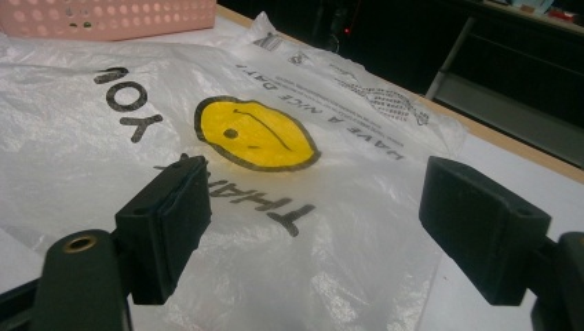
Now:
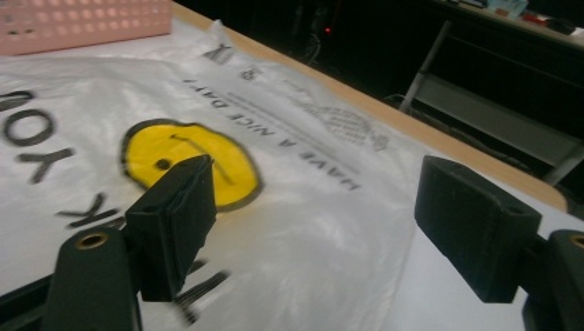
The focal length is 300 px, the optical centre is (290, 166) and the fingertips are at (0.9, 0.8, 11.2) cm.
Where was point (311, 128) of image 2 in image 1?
[358, 106]
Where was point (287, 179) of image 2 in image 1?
[338, 149]
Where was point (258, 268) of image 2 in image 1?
[318, 216]
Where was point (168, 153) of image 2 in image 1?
[234, 124]
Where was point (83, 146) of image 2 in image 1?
[167, 114]
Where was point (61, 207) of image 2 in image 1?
[156, 162]
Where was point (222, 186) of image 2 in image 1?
[285, 152]
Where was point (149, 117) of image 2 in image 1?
[214, 94]
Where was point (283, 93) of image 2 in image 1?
[329, 75]
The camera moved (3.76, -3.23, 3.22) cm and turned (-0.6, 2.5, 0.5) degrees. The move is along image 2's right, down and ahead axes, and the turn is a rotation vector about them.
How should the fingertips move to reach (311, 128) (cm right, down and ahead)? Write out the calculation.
Same point in image 1: (358, 106)
Lens distortion: small
Corrected for the turn = (358, 106) rotated by (0.6, -2.5, -0.5) degrees = (344, 103)
Shift in x = 344 - 311 = 33 px
Pixels from centre = 344 - 290 = 54 px
Depth = (focal length * move right - pixels from centre * move ahead) / shift = (300 * 3.76 - 54 * 3.22) / 33 = (1128 - 173.88) / 33 = 954.12 / 33 = 28.9 cm
Right of the camera = (x - centre x) * depth / focal length = (311 - 290) * 28.9 / 300 = 2.0 cm
Down from the camera = (y - centre y) * depth / focal length = (128 - 166) * 28.9 / 300 = -3.7 cm
From the fingertips = (right, down, depth) - fingertips = (2.0, -3.7, 28.9) - (0.9, 0.8, 11.2) = (1.1, -4.5, 17.7) cm
Would the fingertips close on that exact spot? no
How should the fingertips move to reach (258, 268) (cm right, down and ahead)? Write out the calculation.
Same point in image 1: (318, 216)
Lens distortion: small
Corrected for the turn = (318, 216) rotated by (0.6, -2.5, -0.5) degrees = (305, 212)
Shift in y = 212 - 268 = -56 px
Pixels from centre = 212 - 166 = 46 px
Depth = (focal length * move down - pixels from centre * move ahead) / shift = (300 * (-3.23) - 46 * 3.22) / (-56) = (-969 - 148.12) / (-56) = -1117.12 / (-56) = 19.9 cm
Right of the camera = (x - centre x) * depth / focal length = (258 - 290) * 19.9 / 300 = -2.1 cm
Down from the camera = (y - centre y) * depth / focal length = (268 - 166) * 19.9 / 300 = 6.8 cm
From the fingertips = (right, down, depth) - fingertips = (-2.1, 6.8, 19.9) - (0.9, 0.8, 11.2) = (-3.0, 6.0, 8.7) cm
Would the fingertips close on that exact spot? no
